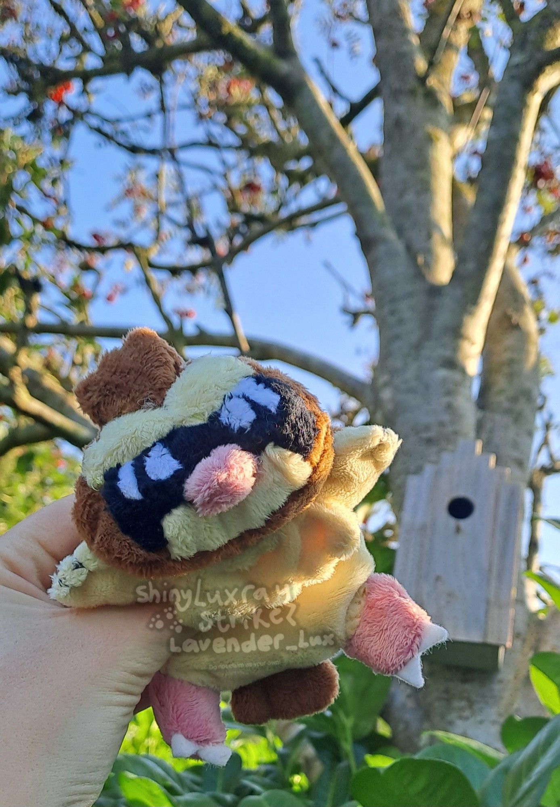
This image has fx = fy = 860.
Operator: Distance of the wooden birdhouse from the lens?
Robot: Approximately 103.4 centimeters.
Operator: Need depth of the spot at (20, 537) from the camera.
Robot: It's 70.8 centimeters away.
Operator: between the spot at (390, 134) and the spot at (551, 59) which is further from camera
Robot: Farther: the spot at (390, 134)
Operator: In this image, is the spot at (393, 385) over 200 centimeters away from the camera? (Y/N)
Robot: N
